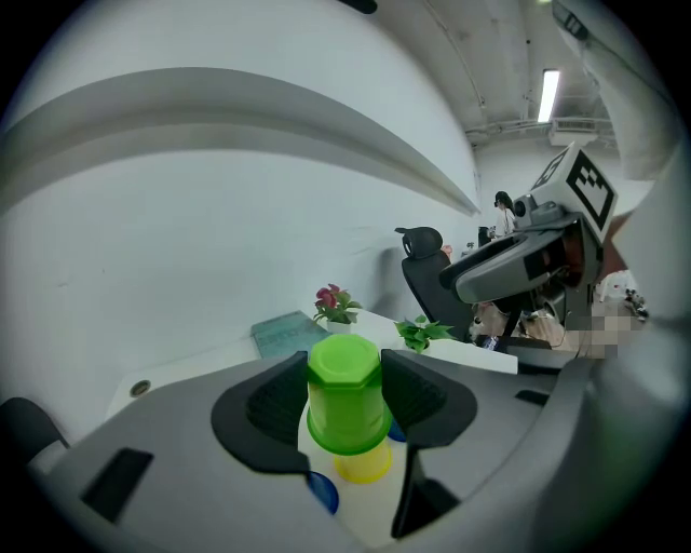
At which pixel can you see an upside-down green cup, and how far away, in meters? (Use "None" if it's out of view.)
(346, 395), 0.079 metres

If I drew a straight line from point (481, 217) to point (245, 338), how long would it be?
4.656 metres

